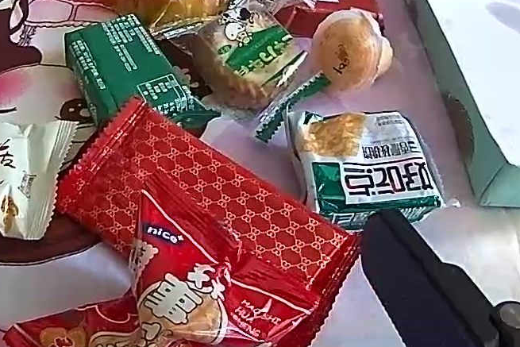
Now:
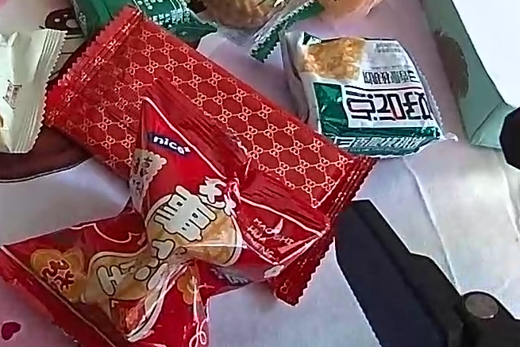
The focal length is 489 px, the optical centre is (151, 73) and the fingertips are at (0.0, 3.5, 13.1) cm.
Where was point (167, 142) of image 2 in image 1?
[160, 232]
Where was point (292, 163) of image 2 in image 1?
[287, 243]
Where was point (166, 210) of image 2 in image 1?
[155, 296]
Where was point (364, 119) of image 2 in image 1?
[362, 194]
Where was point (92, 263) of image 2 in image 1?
[92, 341]
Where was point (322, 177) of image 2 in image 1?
[317, 255]
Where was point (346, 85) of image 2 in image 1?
[345, 162]
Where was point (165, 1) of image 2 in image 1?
[169, 91]
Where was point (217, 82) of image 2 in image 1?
[217, 168]
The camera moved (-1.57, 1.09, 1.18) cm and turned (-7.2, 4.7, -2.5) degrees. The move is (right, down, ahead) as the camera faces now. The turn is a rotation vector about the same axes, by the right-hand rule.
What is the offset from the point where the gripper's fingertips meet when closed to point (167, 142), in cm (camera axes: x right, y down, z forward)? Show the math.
Match in image 1: (160, 232)
Lens distortion: small
With the camera's turn undone = (160, 232) rotated by (7.2, -4.7, 2.5) degrees = (115, 166)
Shift in x = 115 − 167 = -52 px
Pixels from centre = 115 − 151 = -36 px
Depth = (focal length × move right − pixels from centre × move ahead) ÷ shift = (489 × (-1.57) − (-36) × 1.18) ÷ (-52) = (-767.73 − (-42.48)) ÷ (-52) = -725.25 ÷ (-52) = 13.9 cm
Right of the camera = (x − centre x) × depth ÷ focal length = (167 − 151) × 13.9 ÷ 489 = 0.5 cm
Down from the camera = (y − centre y) × depth ÷ focal length = (142 − 73) × 13.9 ÷ 489 = 2.0 cm
Offset = (right, down, depth) − fingertips = (0.5, 2.0, 13.9) − (0.0, 3.5, 13.1) = (0.5, -1.5, 0.8) cm
Is that point where the fingertips would close? maybe
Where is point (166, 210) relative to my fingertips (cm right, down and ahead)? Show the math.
Match in image 1: (155, 296)
Lens distortion: noticeable, but triangulation still works here
With the camera's turn undone = (155, 296) rotated by (7.2, -4.7, 2.5) degrees = (108, 225)
Shift in x = 108 − 166 = -58 px
Pixels from centre = 108 − 151 = -43 px
Depth = (focal length × move right − pixels from centre × move ahead) ÷ shift = (489 × (-1.57) − (-43) × 1.18) ÷ (-58) = (-767.73 − (-50.74)) ÷ (-58) = -716.99 ÷ (-58) = 12.4 cm
Right of the camera = (x − centre x) × depth ÷ focal length = (166 − 151) × 12.4 ÷ 489 = 0.4 cm
Down from the camera = (y − centre y) × depth ÷ focal length = (210 − 73) × 12.4 ÷ 489 = 3.5 cm
Offset = (right, down, depth) − fingertips = (0.4, 3.5, 12.4) − (0.0, 3.5, 13.1) = (0.4, 0.0, -0.7) cm
Is that point where the fingertips would close? yes
